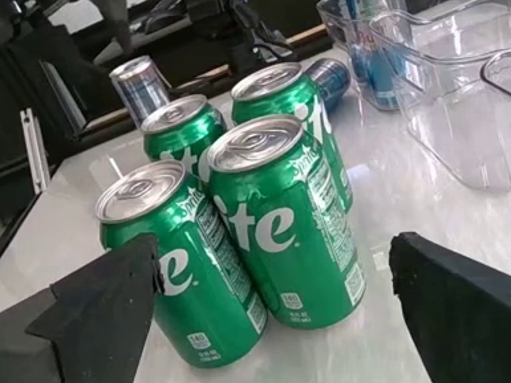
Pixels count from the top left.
Suppose you drive the end effector forward by 6.5 centimeters. Would you still come up short of the green cans seen at (243, 214)? Write 1 for yes and 0 for no.
Answer: 1
What is the lateral distance, with direction, from the gripper tips to the green cans seen at (243, 214)?
Answer: left 0.6 centimeters
